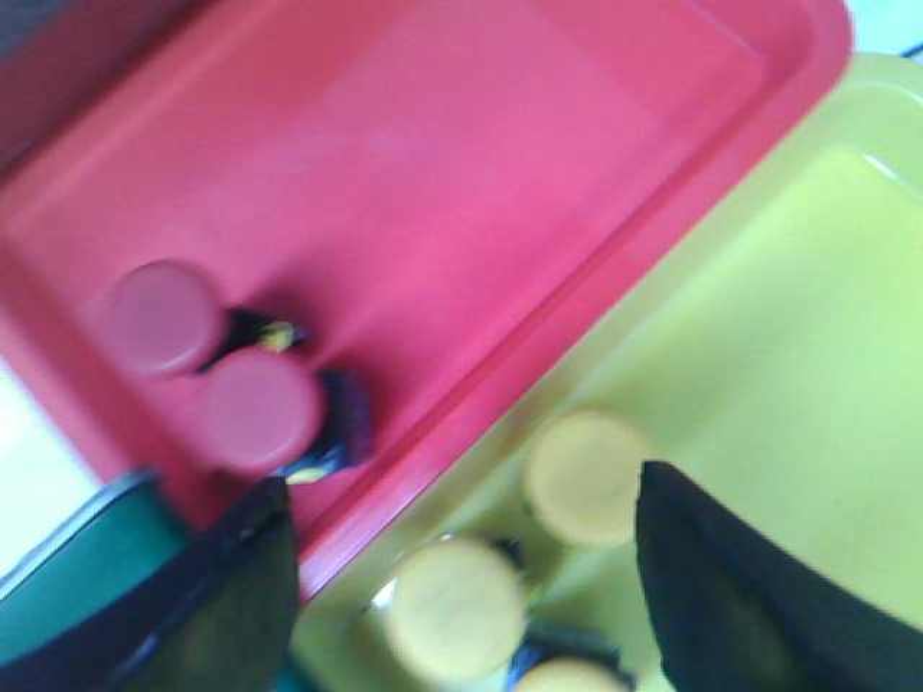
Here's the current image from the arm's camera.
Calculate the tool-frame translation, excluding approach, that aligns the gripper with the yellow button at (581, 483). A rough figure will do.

3 cm right, then 4 cm down.

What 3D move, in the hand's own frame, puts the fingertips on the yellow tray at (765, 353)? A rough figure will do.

11 cm right, then 3 cm down, then 15 cm forward.

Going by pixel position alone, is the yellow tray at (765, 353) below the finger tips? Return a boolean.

False.

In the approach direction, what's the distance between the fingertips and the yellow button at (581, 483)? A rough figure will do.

About 7 cm.

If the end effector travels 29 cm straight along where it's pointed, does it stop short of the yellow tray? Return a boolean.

False

